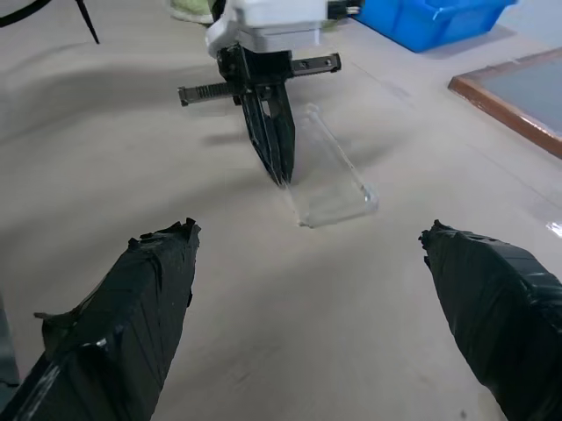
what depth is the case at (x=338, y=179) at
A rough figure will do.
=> Approx. 10 in
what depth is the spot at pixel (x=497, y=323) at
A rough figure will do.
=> Approx. 3 in
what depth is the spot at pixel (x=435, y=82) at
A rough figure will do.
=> Approx. 16 in
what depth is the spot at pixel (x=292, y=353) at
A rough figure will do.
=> Approx. 7 in
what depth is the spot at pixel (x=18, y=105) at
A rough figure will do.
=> Approx. 11 in
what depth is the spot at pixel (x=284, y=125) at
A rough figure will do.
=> Approx. 10 in
